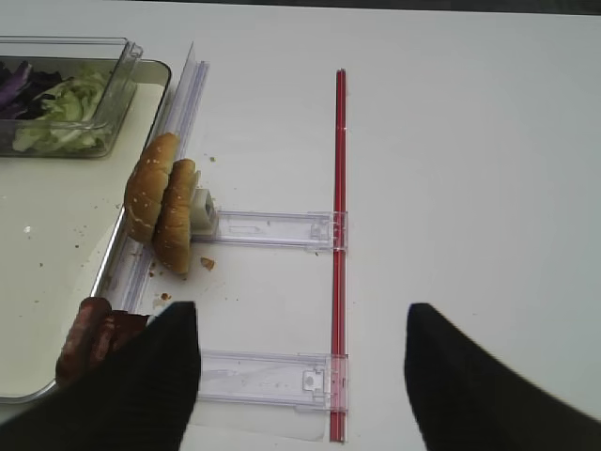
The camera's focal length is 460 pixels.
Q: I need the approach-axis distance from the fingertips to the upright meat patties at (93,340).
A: Something like 0.134 metres.
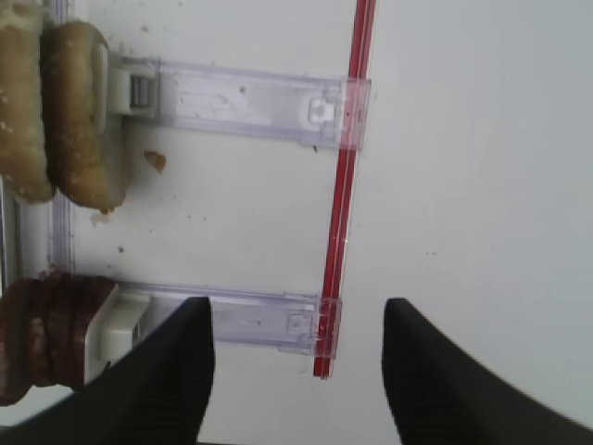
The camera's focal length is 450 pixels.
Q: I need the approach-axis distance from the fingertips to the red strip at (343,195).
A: Something like 0.154 metres.
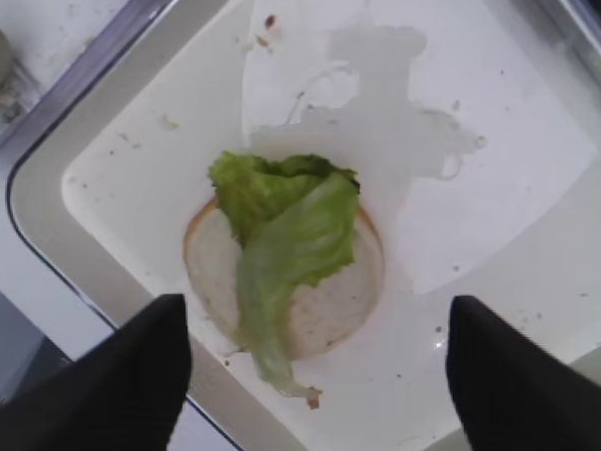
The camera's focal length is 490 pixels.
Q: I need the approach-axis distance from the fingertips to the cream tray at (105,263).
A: Something like 0.121 metres.
